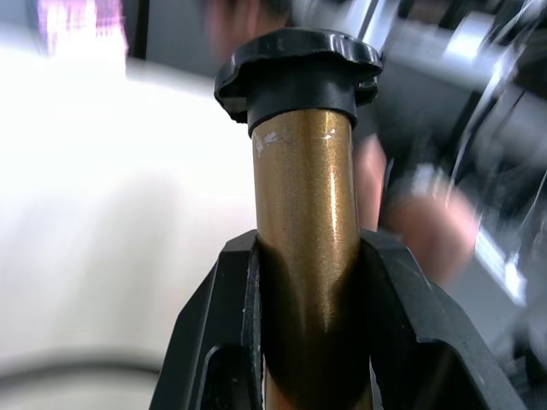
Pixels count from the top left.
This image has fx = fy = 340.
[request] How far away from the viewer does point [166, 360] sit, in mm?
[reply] About 59 mm.
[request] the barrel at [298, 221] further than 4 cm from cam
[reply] Yep.
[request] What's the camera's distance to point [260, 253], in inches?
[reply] Roughly 3.3 in from the viewpoint.
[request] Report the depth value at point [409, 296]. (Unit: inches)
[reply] It's roughly 2.4 in from the lens.
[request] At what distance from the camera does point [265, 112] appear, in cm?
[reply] Estimated at 8.3 cm.
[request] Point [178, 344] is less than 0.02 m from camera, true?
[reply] Nope.
